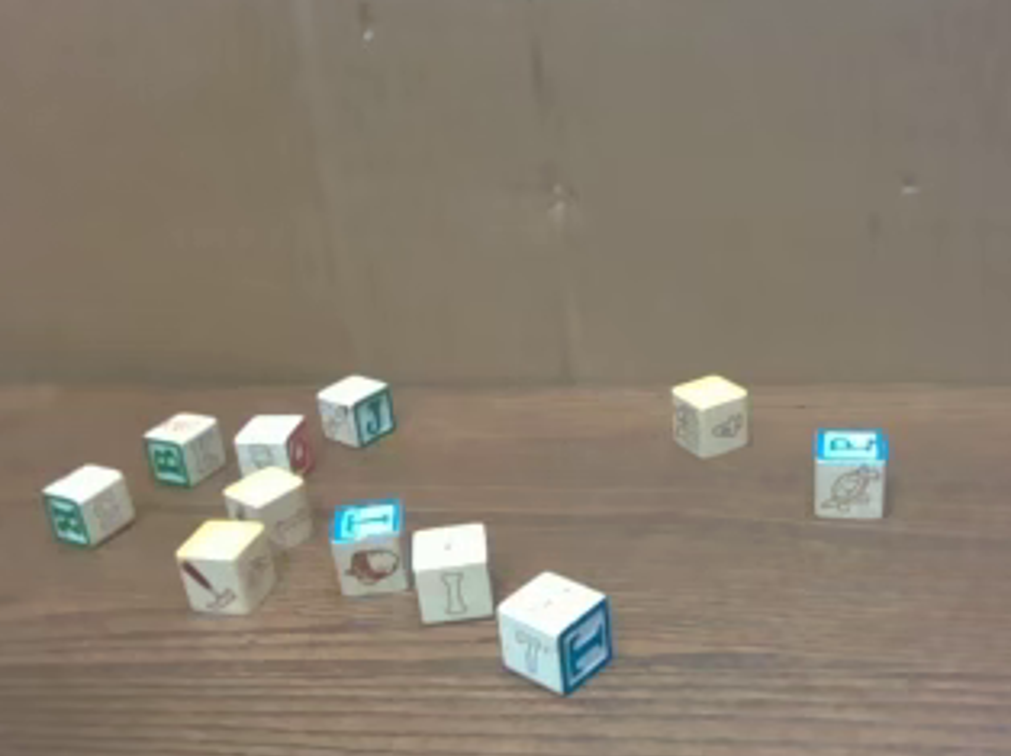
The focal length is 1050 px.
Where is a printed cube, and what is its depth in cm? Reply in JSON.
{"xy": [555, 609], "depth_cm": 39.0}
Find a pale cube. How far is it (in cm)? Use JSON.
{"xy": [226, 554], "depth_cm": 45.6}
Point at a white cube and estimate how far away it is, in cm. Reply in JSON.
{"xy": [449, 551], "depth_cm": 43.7}
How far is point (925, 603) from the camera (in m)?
0.412
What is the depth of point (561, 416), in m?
0.612
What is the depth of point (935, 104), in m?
0.529
